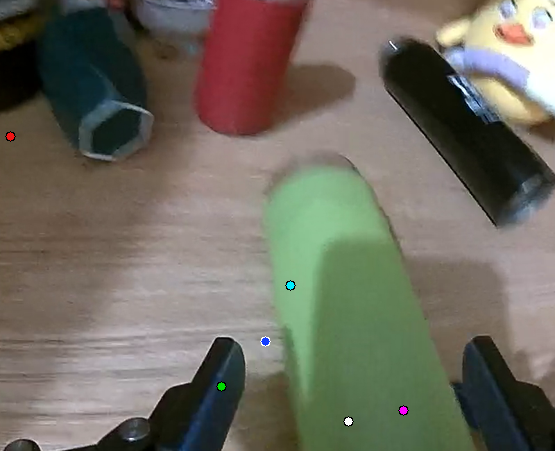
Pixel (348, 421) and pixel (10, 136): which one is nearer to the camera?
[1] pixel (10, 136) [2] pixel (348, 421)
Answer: [2]
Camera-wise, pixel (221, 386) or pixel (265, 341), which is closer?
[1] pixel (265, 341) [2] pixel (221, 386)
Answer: [2]
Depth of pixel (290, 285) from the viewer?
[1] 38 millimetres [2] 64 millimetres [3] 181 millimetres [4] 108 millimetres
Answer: [3]
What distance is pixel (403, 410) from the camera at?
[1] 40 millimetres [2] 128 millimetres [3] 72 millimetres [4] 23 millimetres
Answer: [2]
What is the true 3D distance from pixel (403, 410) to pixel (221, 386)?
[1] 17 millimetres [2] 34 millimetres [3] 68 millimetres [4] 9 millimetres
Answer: [3]
